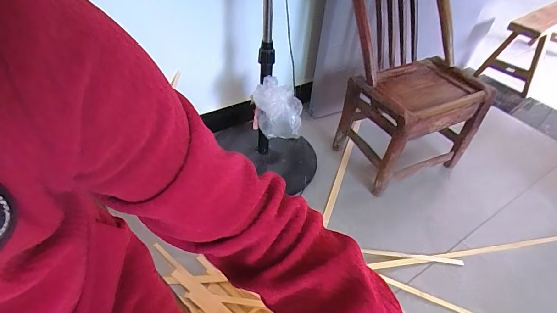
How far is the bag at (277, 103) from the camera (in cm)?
98.0
